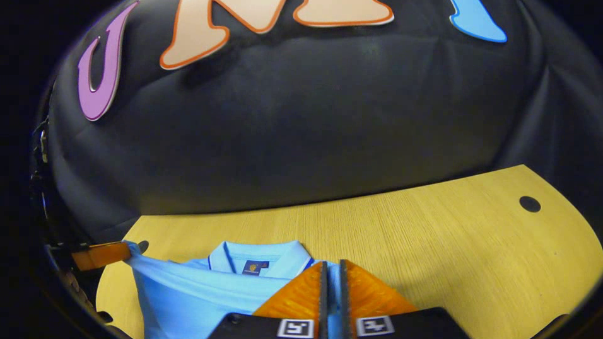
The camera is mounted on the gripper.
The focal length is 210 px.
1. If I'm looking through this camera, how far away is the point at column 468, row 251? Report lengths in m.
0.178 m.
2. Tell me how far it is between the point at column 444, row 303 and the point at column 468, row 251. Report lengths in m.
0.094 m.
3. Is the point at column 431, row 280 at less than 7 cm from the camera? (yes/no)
No.
